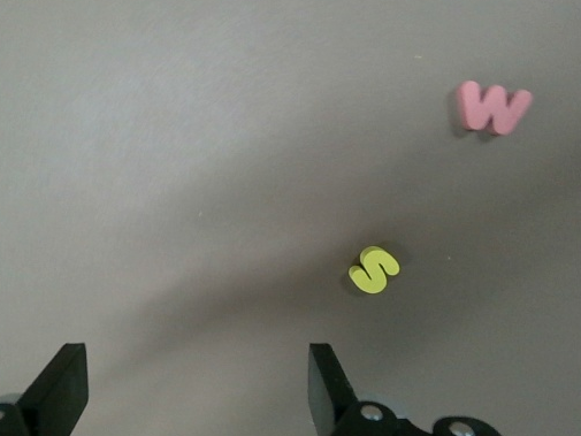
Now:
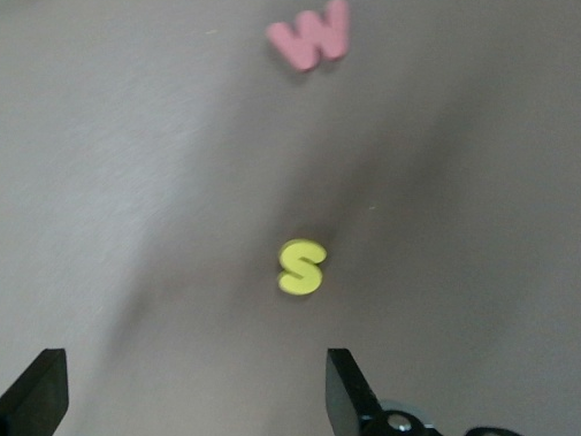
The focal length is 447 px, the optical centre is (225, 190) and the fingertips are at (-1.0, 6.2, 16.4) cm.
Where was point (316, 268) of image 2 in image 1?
[385, 277]
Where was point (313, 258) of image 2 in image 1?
[388, 269]
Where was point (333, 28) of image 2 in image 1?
[510, 110]
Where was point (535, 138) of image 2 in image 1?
out of view
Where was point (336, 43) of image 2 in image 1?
[505, 123]
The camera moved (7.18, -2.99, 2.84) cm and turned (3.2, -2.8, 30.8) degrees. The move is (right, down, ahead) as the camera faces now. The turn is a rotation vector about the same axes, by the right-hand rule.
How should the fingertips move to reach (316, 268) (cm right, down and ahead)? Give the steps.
Same point in image 1: (385, 277)
Lens distortion: small
With the camera's turn undone = (385, 277) rotated by (-3.2, 2.8, -30.8) degrees = (440, 201)
Parallax in x = 440 - 316 = 124 px
Pixels from centre = 440 - 225 = 215 px
Depth = (focal length * move right - pixels from centre * move ahead) / parallax = (447 * 7.18 - 215 * 2.84) / 124 = (3209.46 - 610.6) / 124 = 2598.86 / 124 = 21.0 cm
Right of the camera = (x - centre x) * depth / focal length = (316 - 225) * 21.0 / 447 = 4.3 cm
Down from the camera = (y - centre y) * depth / focal length = (268 - 190) * 21.0 / 447 = 3.7 cm
Offset = (right, down, depth) - fingertips = (4.3, 3.7, 21.0) - (-1.0, 6.2, 16.4) = (5.3, -2.5, 4.6) cm
Between the fingers? no
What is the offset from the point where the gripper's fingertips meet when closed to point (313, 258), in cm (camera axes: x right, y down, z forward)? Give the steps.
Same point in image 1: (388, 269)
Lens distortion: small
With the camera's turn undone = (388, 269) rotated by (-3.2, 2.8, -30.8) degrees = (438, 192)
Parallax in x = 438 - 313 = 125 px
Pixels from centre = 438 - 225 = 213 px
Depth = (focal length * move right - pixels from centre * move ahead) / parallax = (447 * 7.18 - 213 * 2.84) / 125 = (3209.46 - 604.92) / 125 = 2604.54 / 125 = 20.8 cm
Right of the camera = (x - centre x) * depth / focal length = (313 - 225) * 20.8 / 447 = 4.1 cm
Down from the camera = (y - centre y) * depth / focal length = (258 - 190) * 20.8 / 447 = 3.2 cm
Offset = (right, down, depth) - fingertips = (4.1, 3.2, 20.8) - (-1.0, 6.2, 16.4) = (5.1, -3.0, 4.4) cm
Between the fingers? no
